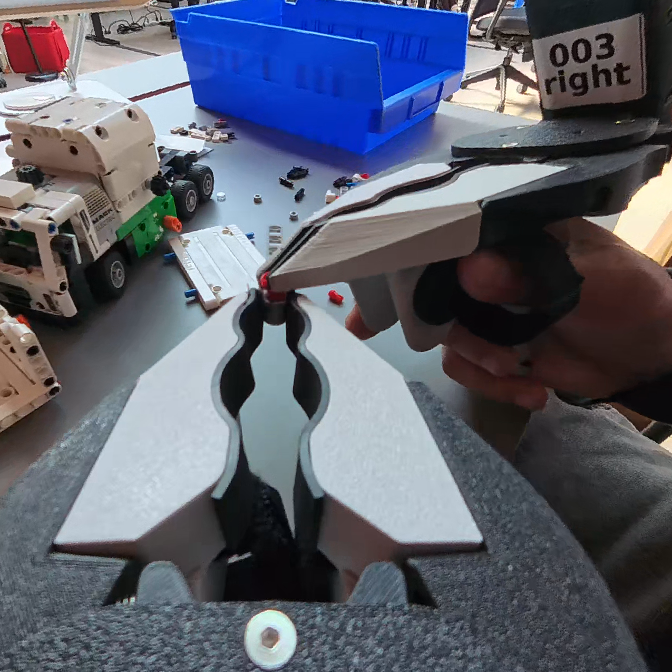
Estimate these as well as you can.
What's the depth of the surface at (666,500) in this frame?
354 mm.
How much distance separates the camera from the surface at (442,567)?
63 mm.
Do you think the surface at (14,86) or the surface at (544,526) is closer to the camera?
The surface at (544,526).
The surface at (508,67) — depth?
3098 mm.
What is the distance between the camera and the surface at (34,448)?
184 mm.
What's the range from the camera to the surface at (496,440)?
223 mm.
